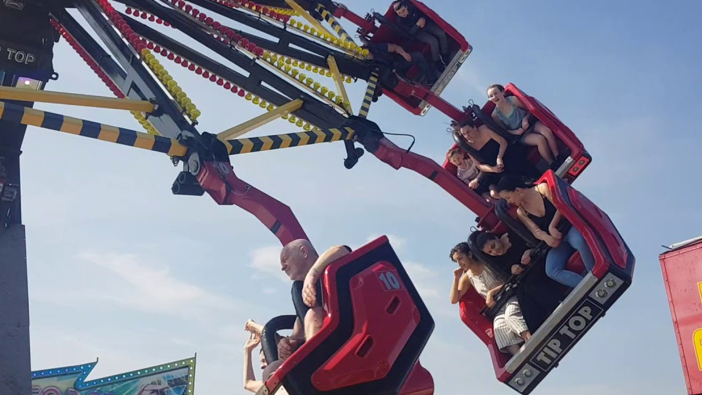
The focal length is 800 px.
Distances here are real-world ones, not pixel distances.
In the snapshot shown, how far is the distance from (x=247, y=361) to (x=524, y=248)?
273 cm

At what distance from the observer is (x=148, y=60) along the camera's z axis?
6.55 meters

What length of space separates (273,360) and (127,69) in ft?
10.7

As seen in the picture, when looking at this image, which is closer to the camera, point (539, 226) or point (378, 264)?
point (378, 264)

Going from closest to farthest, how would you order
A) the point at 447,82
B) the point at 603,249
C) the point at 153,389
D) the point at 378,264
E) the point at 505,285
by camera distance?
the point at 378,264
the point at 603,249
the point at 505,285
the point at 447,82
the point at 153,389

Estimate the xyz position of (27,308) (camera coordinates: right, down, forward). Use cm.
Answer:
(-269, 92, 662)

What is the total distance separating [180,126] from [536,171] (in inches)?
121

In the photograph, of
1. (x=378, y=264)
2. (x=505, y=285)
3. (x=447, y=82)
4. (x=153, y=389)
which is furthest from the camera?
(x=153, y=389)

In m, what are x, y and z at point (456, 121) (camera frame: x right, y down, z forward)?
(1.01, -0.72, 7.67)

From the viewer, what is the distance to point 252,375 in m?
4.72

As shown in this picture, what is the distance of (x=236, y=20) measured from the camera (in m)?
8.22

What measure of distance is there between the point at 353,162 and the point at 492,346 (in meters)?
2.09

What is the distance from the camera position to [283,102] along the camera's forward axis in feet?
24.8

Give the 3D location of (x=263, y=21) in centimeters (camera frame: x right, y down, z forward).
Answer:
(-91, -182, 827)

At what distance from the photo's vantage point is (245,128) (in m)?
6.72

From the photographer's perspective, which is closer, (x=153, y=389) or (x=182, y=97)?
(x=182, y=97)

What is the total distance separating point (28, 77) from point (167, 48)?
1.30 metres

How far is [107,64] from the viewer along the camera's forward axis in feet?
22.8

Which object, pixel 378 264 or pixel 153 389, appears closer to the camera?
pixel 378 264

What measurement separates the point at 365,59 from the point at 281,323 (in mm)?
4482

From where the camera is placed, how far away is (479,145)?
7.12m

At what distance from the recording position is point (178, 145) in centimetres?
610

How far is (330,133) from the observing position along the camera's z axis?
23.5ft
